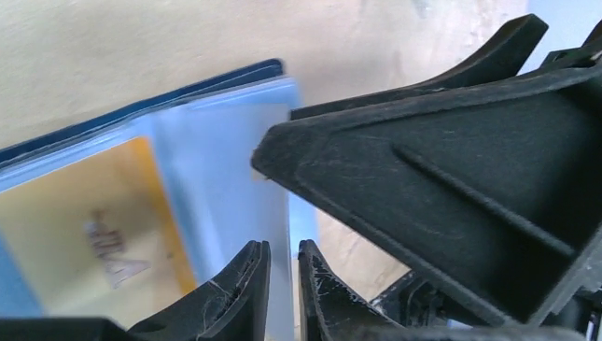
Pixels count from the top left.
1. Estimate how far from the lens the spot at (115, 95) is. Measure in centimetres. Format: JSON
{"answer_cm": 15.0}
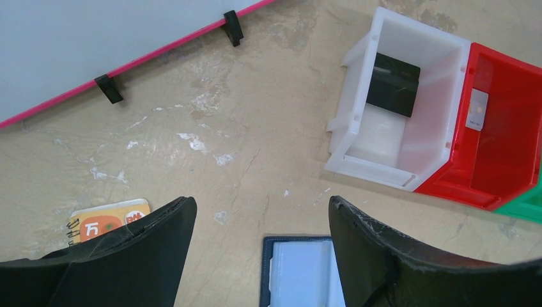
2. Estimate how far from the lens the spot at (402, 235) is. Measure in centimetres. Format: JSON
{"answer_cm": 9.1}
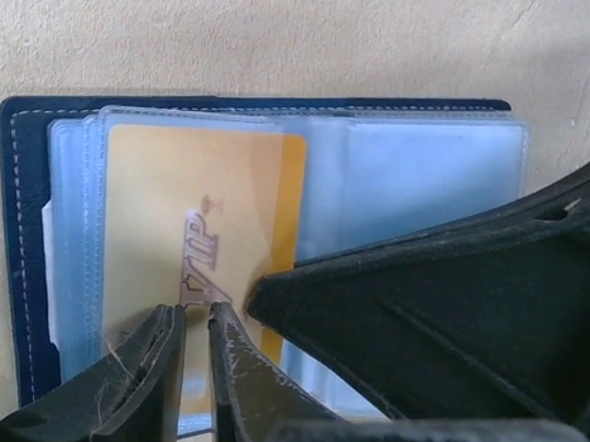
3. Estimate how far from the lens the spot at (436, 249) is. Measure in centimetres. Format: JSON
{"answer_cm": 13.2}
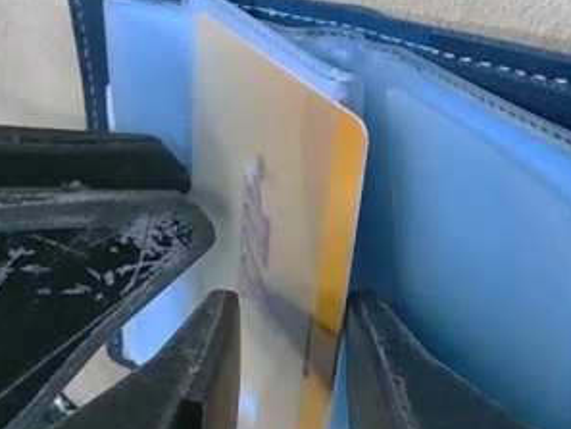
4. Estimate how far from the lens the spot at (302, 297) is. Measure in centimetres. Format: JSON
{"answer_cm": 14.2}
